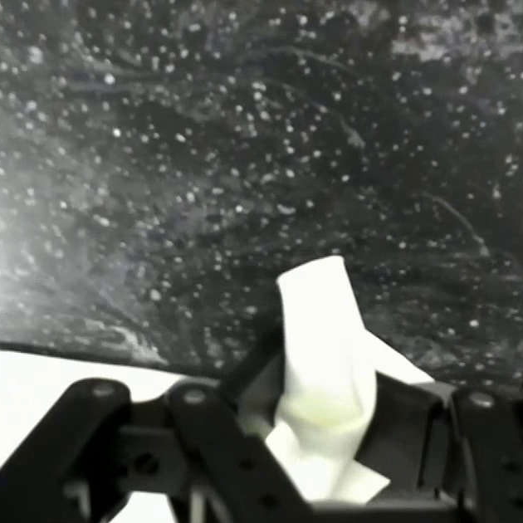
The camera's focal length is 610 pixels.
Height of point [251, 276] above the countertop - 0.0 cm
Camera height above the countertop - 14.6 cm
